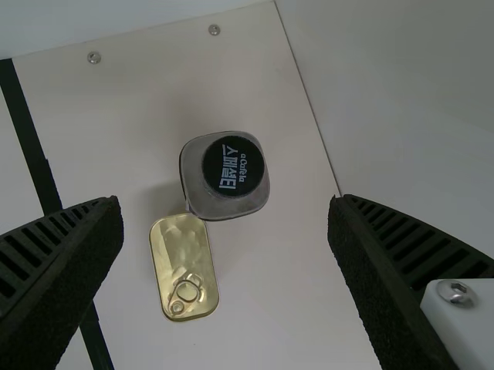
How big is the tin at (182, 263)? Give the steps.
Physical size ≈ 10.0 cm
Opposite edges: (174, 215), (193, 318)
Size in pixels = √((193 - 174)² + (318 - 215)²) = 105 px
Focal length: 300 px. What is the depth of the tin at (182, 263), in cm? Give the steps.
Depth = focal length · physical size / size in pixels = 300 · 10.0 / 105 = 28.6 cm
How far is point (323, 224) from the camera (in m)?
0.36
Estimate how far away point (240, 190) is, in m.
0.18
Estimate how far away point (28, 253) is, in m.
0.08
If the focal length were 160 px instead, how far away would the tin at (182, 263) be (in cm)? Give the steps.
Depth = focal length · physical size / size in pixels = 160 · 10.0 / 105 = 15.2 cm
